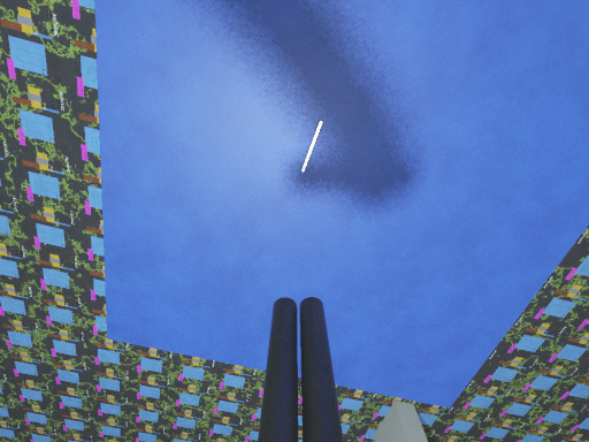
After a 30 inches push forward along its pointing axis, is the end effector still shy of the driver bit?

No.

If I'm the end effector, what's the offset to the spot at pixel (519, 67) from my fingertips, in inches?

Right 10.8 inches / up 5.1 inches / forward 11.0 inches.

In the wrist view, how should the gripper be shifted to sit in line with the driver bit, in inches?

Right 0.9 inches / up 1.5 inches.

Hey, is the spot at pixel (389, 50) within 8 inches of your fingertips right now?

No.

how far do my fingers have to go to hit the spot at pixel (412, 130), each way
Answer in inches.

Right 6.2 inches / up 2.2 inches / forward 11.2 inches.

